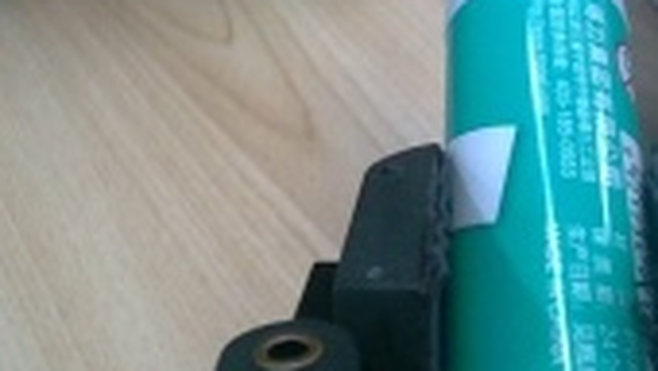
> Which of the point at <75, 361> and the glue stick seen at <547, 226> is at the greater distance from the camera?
the point at <75, 361>
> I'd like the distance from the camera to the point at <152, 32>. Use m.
0.219 m
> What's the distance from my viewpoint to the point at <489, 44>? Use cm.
10.6 cm
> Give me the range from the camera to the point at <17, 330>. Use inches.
6.8 in
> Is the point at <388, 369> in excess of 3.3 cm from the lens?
yep
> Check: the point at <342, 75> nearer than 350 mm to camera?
yep
